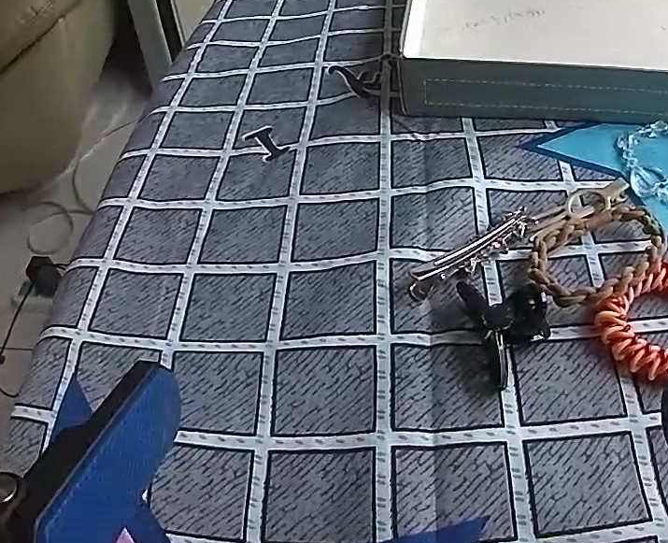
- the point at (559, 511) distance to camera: 0.157 m.
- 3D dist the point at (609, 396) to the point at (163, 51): 1.256 m.
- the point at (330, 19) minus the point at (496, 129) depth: 0.105 m.
